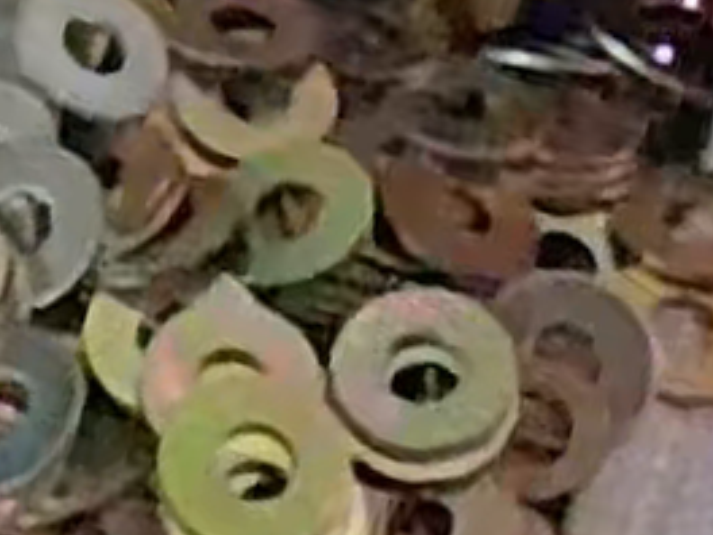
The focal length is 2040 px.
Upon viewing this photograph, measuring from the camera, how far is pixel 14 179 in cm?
28.7

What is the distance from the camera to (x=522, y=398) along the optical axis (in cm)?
27.9

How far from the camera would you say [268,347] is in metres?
0.28

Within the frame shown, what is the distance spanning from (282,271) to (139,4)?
5.2 centimetres

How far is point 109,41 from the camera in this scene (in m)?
0.30

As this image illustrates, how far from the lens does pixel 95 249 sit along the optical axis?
0.28 m

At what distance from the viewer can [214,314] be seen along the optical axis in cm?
28.0

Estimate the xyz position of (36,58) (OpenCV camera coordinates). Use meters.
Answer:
(-0.047, -0.031, 0.298)

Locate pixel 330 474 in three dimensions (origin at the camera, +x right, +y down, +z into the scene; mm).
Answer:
(-3, 27, 268)

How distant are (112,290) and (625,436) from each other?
0.238 feet

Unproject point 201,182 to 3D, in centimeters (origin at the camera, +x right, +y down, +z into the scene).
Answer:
(-2.2, -1.2, 29.2)

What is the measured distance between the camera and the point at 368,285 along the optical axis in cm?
28.7

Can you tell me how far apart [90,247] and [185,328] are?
0.02 metres

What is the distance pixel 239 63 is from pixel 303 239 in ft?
0.11

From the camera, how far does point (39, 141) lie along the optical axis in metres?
0.29

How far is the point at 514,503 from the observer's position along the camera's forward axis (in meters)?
0.27
